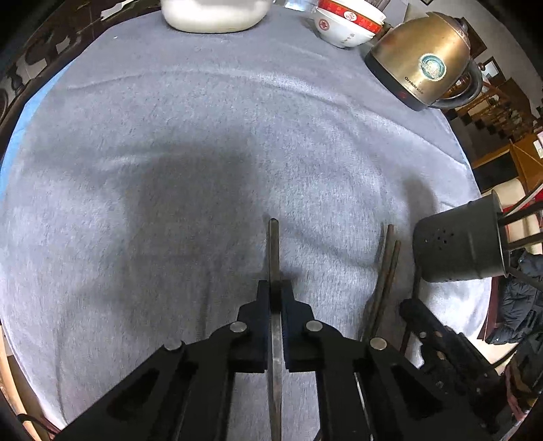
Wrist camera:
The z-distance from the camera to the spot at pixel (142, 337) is 9.9 cm.
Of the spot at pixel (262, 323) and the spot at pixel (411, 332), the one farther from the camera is the spot at pixel (411, 332).
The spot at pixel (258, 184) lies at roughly 14.2 cm from the camera.
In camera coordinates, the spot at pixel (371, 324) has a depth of 14.3 cm.
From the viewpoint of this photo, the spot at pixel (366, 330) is 14.2 cm away.
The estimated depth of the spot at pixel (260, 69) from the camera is 17.2 cm.
